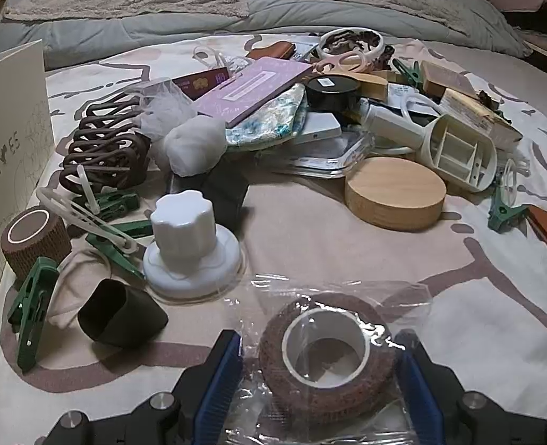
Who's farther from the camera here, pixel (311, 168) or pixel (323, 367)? Comparing how far pixel (311, 168) and pixel (323, 367) are from the camera, the farther is pixel (311, 168).
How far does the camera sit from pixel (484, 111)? Along the camera's viewing axis, pixel (484, 111) is 9.2 in out.
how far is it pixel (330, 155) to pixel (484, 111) distance from pixel (330, 155) to pixel (484, 111) is roughly 6.1 in
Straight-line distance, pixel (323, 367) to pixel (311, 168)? The real-world distance between pixel (323, 367) and pixel (311, 168) is approximately 5.3 in.
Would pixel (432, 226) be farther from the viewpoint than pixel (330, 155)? no
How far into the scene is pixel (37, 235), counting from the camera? Pixel (37, 235) has a depth from the camera of 5.6 in.
